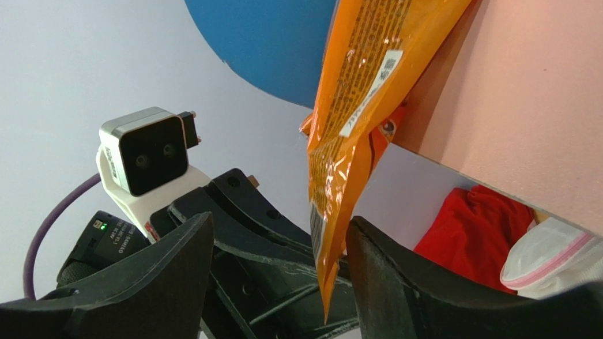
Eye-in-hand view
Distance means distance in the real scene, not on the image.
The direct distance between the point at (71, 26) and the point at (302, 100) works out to 55 centimetres.
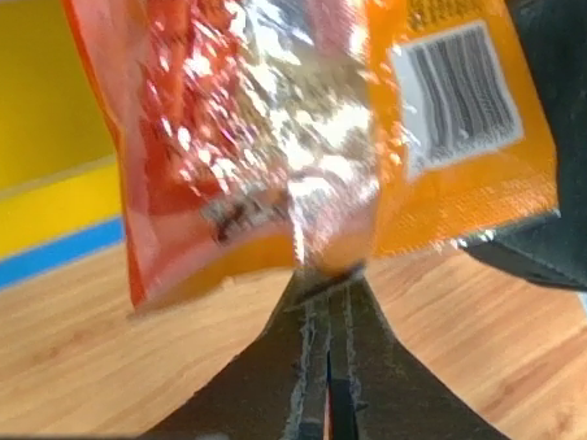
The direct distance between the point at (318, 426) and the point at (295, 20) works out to 5 centimetres.
